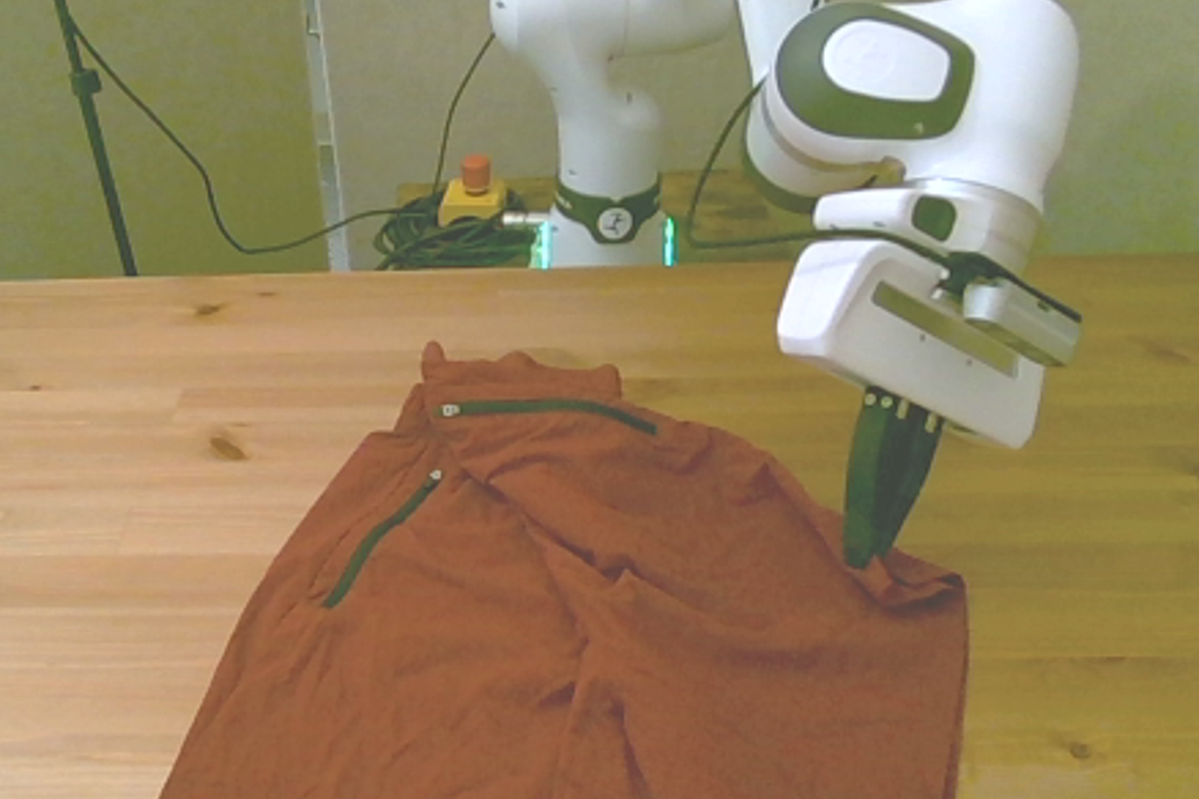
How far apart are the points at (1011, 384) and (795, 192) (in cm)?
18.2
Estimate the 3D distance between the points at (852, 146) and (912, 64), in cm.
5.5
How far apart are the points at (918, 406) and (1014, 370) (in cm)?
7.5
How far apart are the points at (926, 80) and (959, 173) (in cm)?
5.6
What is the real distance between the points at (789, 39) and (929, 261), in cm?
15.5
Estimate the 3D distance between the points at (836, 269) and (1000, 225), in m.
0.105
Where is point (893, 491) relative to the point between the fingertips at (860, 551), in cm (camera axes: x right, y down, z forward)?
1.6, -3.6, -0.6
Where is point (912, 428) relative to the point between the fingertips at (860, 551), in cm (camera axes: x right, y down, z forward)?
3.0, -7.1, -0.1
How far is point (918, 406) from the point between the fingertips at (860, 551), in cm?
9.0
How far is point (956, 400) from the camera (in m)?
0.624
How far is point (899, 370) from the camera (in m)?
0.602
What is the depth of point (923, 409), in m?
0.622
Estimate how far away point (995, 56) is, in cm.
61.4
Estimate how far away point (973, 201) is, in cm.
59.6
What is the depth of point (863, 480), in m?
0.619
